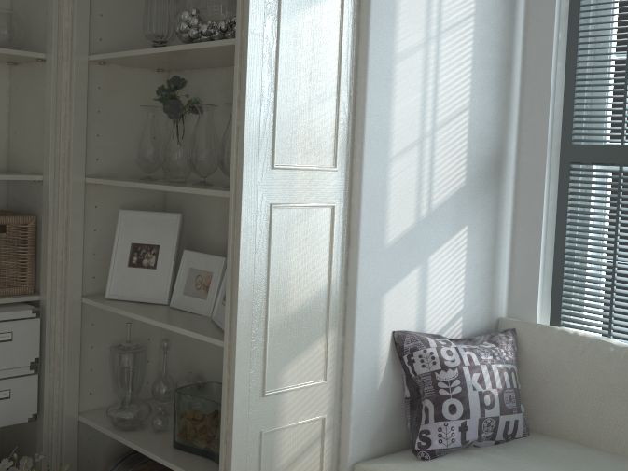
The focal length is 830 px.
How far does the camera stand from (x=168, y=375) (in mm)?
2892

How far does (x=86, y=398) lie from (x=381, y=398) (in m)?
1.08

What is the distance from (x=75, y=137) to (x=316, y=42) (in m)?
0.98

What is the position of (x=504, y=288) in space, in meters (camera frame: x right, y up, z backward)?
(0.67, -0.19, -2.90)

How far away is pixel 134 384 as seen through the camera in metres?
2.87

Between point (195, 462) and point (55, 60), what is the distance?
4.50 feet

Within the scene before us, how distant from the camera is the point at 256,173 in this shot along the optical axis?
2.13 metres

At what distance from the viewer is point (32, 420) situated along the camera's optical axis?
2.79 metres

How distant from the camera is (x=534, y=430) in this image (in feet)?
8.84

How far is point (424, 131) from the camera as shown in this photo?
2.52m

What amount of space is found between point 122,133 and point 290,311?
105 cm

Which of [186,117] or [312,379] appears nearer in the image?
[312,379]

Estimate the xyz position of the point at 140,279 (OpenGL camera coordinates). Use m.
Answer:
(-0.58, -0.15, -2.79)

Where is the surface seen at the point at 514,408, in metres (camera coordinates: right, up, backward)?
(0.62, -0.54, -2.58)

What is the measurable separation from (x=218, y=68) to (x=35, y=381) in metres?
1.21

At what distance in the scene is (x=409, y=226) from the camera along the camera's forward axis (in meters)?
2.51

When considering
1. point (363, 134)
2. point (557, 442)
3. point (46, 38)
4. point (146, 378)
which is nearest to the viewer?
point (363, 134)

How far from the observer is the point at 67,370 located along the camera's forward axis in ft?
9.27

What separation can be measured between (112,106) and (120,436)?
1108 mm

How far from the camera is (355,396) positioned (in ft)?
7.94

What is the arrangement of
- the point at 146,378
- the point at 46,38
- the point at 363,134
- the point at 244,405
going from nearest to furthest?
the point at 244,405, the point at 363,134, the point at 46,38, the point at 146,378

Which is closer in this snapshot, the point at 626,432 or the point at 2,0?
the point at 626,432
